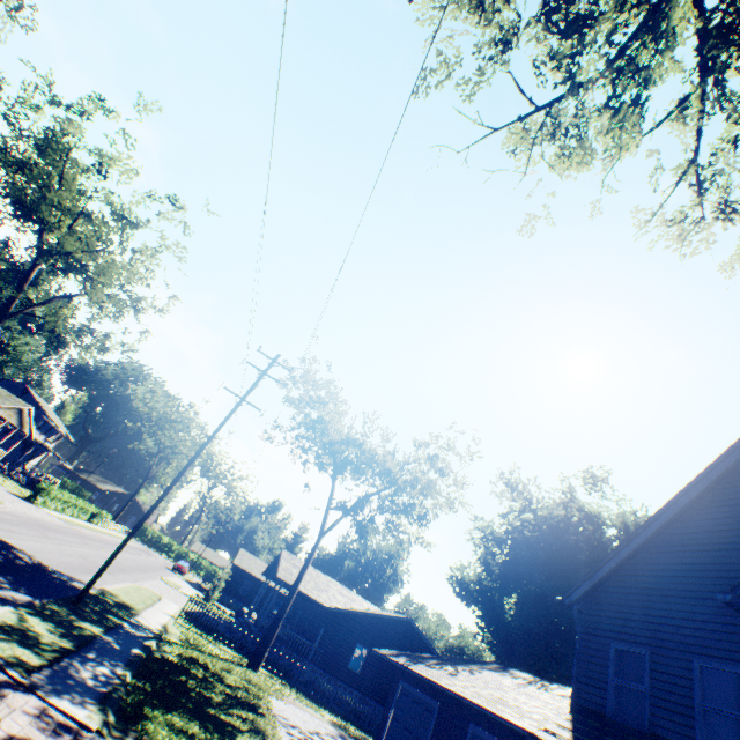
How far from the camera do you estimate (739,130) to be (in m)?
8.78

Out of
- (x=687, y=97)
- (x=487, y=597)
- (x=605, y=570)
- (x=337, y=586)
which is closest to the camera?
(x=687, y=97)

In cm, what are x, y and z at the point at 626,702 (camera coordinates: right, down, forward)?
(693, 899, 1001)

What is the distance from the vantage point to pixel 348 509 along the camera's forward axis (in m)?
23.1

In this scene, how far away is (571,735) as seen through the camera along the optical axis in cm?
840

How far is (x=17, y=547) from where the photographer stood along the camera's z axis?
1556 centimetres

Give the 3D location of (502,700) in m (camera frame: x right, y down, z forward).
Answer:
(4.06, 10.13, 11.36)

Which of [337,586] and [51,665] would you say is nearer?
[51,665]

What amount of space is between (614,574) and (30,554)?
2211cm

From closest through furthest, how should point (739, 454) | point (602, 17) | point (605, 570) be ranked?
1. point (602, 17)
2. point (739, 454)
3. point (605, 570)

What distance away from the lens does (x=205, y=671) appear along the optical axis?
13891 millimetres

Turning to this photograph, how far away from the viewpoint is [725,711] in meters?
7.13

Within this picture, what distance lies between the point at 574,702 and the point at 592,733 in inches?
53.0

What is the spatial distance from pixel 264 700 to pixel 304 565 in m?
7.81

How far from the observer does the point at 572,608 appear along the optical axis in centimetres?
1080

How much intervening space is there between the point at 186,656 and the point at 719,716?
1773 cm

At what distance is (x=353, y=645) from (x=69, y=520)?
1148 inches

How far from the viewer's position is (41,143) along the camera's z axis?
74.4ft

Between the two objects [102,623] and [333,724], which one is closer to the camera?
[102,623]

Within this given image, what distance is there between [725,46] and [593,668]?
13.8 meters

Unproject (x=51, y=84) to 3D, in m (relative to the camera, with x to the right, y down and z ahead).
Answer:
(-18.70, -16.73, 21.72)

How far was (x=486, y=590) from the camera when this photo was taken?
38.2 metres

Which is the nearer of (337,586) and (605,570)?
(605,570)
